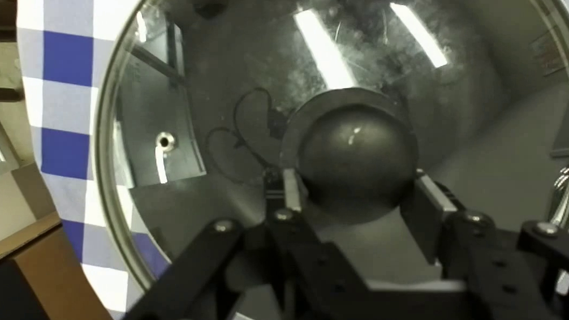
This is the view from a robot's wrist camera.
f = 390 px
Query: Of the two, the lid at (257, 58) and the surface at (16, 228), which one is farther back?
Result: the surface at (16, 228)
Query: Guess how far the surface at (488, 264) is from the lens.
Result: approx. 98 millimetres
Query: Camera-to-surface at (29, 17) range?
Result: approx. 324 millimetres
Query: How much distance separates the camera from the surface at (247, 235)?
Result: approx. 123 millimetres
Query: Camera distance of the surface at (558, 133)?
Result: approx. 202 millimetres
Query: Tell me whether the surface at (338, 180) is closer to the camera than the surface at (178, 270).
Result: no
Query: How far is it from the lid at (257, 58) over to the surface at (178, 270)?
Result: approx. 134 millimetres
